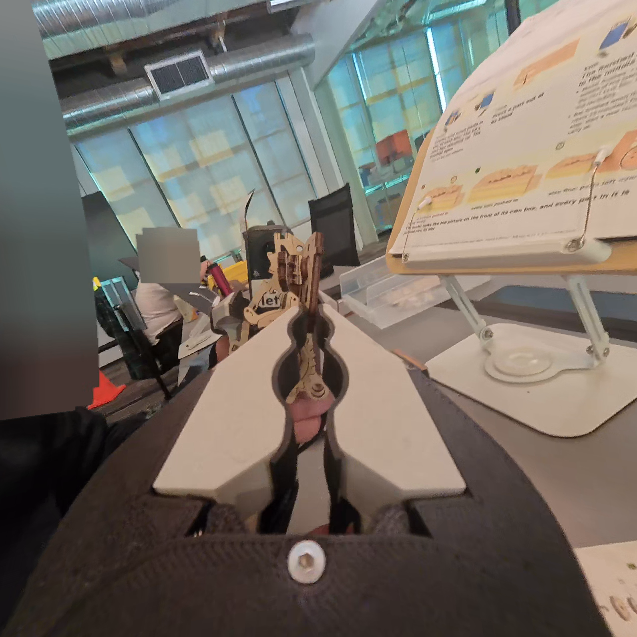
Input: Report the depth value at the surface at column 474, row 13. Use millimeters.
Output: Approx. 4727 millimeters
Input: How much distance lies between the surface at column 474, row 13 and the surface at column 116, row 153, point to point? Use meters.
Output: Approx. 5.200 meters
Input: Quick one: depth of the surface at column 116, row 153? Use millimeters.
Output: Approx. 4451 millimeters
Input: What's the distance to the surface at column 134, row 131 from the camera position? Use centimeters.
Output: Approx. 449.2 centimeters
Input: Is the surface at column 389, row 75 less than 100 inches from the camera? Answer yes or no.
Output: No
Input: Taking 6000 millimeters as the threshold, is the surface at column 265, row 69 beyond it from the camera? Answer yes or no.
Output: No
